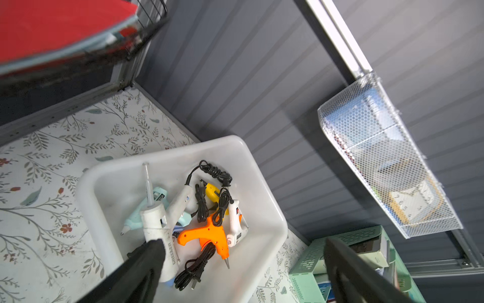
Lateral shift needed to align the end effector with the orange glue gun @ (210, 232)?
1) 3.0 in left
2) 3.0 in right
1
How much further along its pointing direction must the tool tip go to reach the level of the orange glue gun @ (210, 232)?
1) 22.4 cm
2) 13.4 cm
1
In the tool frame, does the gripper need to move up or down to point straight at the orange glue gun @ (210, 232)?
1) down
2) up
1
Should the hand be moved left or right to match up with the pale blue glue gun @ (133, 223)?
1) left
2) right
1
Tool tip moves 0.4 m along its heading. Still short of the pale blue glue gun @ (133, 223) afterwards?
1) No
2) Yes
1
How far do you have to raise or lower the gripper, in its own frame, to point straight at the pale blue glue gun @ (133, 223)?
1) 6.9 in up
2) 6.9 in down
2
